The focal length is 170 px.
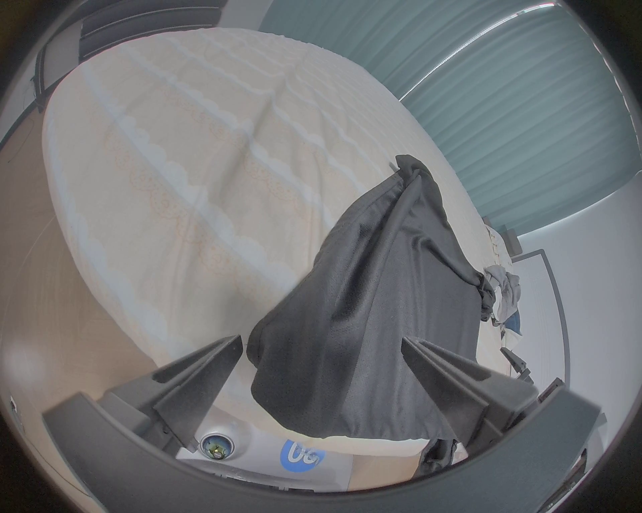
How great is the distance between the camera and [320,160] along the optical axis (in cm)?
17.5

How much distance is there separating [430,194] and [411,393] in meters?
0.34

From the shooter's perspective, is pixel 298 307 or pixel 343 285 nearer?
pixel 298 307

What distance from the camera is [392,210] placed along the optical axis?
0.668 feet

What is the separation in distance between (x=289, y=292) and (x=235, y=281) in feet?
0.12

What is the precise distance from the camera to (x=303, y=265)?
128 millimetres

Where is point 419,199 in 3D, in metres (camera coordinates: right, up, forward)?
(0.188, 0.107, 0.293)

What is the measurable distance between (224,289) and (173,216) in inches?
2.29

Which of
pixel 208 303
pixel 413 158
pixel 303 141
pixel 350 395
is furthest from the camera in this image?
pixel 413 158

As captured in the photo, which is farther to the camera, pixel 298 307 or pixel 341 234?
pixel 341 234

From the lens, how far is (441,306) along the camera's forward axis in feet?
0.73

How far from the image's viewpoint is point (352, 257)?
14.5cm

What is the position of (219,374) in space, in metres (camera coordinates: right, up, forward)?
(-0.049, -0.058, 0.067)

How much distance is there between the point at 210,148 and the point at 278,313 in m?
0.14

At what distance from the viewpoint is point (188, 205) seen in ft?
0.31

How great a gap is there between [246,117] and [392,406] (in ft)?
1.05

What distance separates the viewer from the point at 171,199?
0.09 metres

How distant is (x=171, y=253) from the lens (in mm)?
84

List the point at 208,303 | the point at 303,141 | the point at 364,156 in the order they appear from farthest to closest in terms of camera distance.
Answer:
the point at 364,156 → the point at 303,141 → the point at 208,303

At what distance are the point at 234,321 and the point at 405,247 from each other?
0.653 feet

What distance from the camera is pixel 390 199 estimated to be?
0.725ft

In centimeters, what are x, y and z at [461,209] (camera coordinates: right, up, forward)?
(57.3, 19.0, 56.8)

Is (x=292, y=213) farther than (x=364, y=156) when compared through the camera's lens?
No
